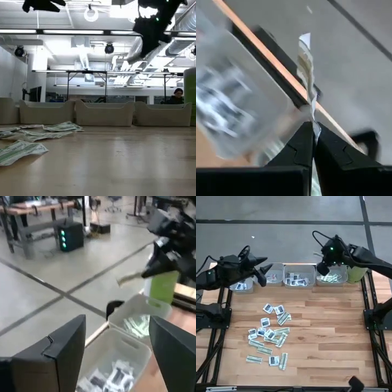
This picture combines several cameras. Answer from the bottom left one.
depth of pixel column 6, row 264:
3.19 metres
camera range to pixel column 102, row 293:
2.31 metres
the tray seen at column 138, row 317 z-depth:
0.59 metres
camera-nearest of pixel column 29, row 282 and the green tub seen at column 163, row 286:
the green tub seen at column 163, row 286
